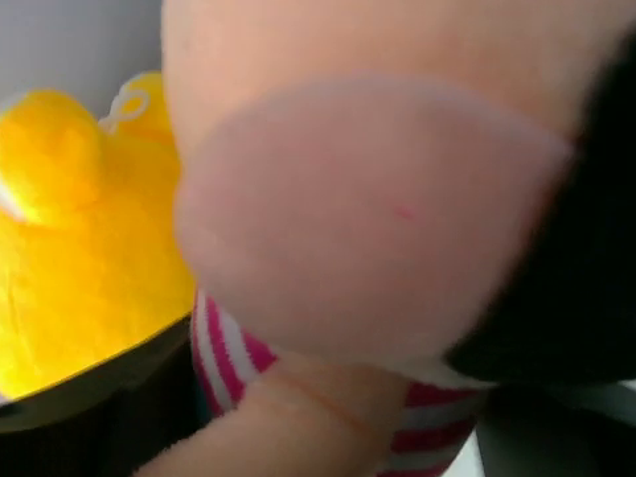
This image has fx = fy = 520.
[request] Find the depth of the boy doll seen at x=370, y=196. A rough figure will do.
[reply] ~0.06 m
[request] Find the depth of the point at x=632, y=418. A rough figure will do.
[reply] ~0.06 m
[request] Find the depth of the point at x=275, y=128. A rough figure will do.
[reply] ~0.06 m
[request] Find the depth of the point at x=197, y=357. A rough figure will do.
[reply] ~0.10 m
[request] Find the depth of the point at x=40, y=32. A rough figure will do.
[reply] ~0.20 m
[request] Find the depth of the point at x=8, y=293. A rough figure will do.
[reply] ~0.15 m
